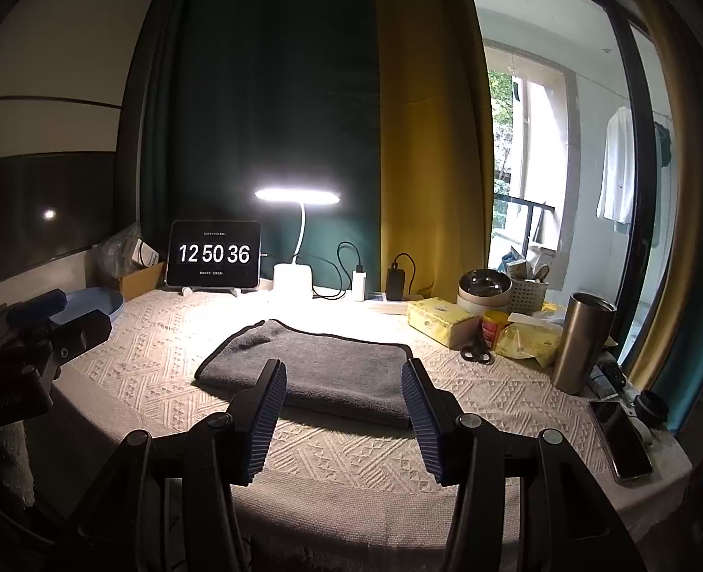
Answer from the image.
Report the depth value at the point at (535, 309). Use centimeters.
56cm or so.
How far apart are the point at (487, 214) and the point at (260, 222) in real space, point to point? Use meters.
About 0.56m, straight-line.
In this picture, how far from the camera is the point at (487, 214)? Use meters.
Close to 0.60m.
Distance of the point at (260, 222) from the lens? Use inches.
Its depth is about 28in.
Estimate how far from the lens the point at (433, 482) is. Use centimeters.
It's about 23cm away.
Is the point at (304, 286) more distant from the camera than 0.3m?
yes
